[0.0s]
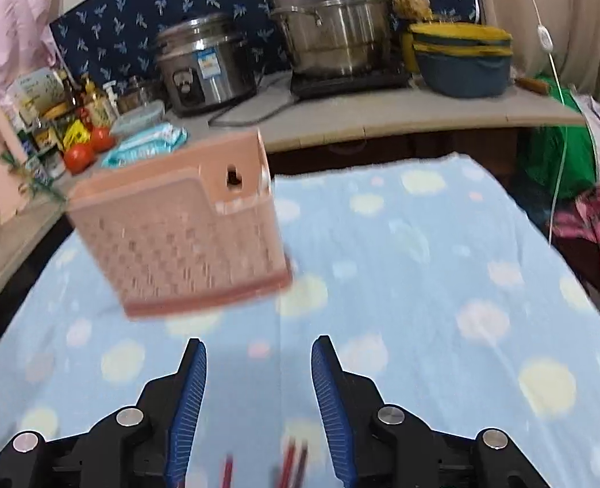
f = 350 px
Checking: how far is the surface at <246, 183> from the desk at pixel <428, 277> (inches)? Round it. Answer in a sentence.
The estimated distance from the desk at pixel <428, 277> to the surface at <246, 183> is 8 inches.
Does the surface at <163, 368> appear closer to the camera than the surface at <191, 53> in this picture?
Yep.
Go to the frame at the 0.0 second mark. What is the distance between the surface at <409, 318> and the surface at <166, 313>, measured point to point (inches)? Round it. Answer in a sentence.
Going straight from the surface at <409, 318> to the surface at <166, 313> covers 9 inches.
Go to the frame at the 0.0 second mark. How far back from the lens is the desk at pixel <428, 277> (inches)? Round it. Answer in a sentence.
The desk at pixel <428, 277> appears at a camera distance of 13 inches.
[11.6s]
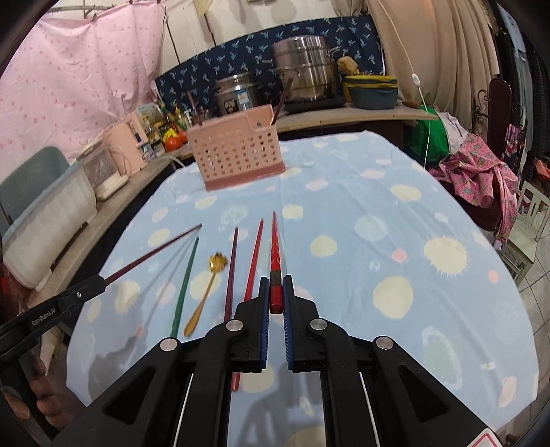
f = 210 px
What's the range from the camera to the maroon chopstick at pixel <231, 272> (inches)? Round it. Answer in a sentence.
The camera depth at the maroon chopstick at pixel <231, 272> is 10 inches.
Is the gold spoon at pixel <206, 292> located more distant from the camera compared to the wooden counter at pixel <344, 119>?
Nope.
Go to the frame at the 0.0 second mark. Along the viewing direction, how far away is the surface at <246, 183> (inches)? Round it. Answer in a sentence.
From where the picture was taken, the surface at <246, 183> is about 13 inches away.
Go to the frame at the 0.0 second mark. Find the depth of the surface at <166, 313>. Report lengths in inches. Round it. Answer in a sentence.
Measured from the camera, the surface at <166, 313> is 13 inches away.
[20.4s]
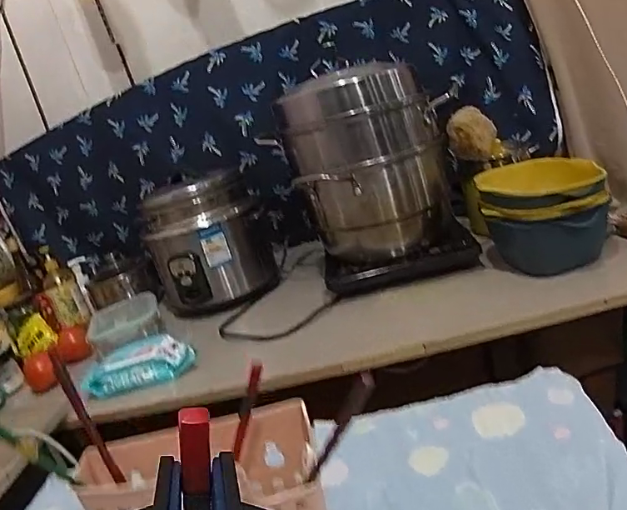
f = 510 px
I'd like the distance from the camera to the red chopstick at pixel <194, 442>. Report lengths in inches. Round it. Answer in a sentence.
The camera sees the red chopstick at pixel <194, 442> at a depth of 4 inches.
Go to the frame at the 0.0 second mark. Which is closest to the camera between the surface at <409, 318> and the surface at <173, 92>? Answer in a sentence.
In the depth comparison of the surface at <409, 318> and the surface at <173, 92>, the closer one is the surface at <409, 318>.
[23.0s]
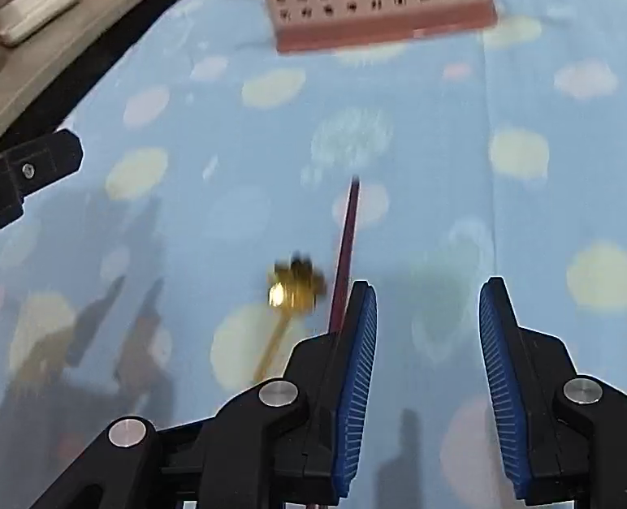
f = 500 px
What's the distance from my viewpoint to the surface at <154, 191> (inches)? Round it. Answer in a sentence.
The surface at <154, 191> lies at roughly 13 inches from the camera.
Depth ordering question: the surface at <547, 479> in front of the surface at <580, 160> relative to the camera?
Yep.
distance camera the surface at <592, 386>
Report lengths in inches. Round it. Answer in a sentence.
The range from the camera to the surface at <592, 386> is 3 inches.
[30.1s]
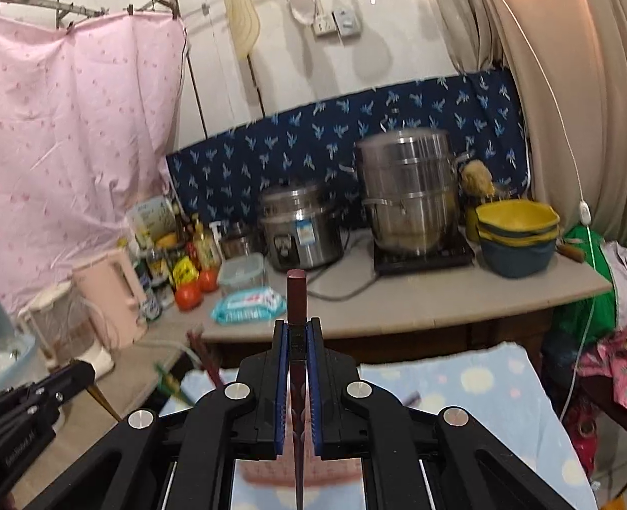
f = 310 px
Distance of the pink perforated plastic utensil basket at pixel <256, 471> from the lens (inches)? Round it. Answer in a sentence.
The pink perforated plastic utensil basket at pixel <256, 471> appears at a camera distance of 13 inches.
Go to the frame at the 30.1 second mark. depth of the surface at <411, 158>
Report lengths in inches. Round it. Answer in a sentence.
The distance from the camera to the surface at <411, 158> is 28 inches.
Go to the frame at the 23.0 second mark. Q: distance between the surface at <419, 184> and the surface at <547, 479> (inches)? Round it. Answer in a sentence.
The surface at <419, 184> and the surface at <547, 479> sit about 8 inches from each other.
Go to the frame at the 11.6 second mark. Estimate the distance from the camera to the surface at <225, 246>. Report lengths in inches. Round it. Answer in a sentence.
The surface at <225, 246> lies at roughly 12 inches from the camera.
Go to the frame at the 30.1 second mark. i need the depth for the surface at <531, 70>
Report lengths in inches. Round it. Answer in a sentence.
The surface at <531, 70> lies at roughly 28 inches from the camera.
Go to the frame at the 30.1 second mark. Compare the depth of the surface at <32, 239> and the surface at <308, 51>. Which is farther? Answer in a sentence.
Checking the surface at <32, 239> against the surface at <308, 51>, the farther from the camera turns out to be the surface at <308, 51>.
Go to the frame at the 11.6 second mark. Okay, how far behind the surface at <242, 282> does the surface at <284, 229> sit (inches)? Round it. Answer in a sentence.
Depth-wise, the surface at <284, 229> exceeds the surface at <242, 282> by 2 inches.
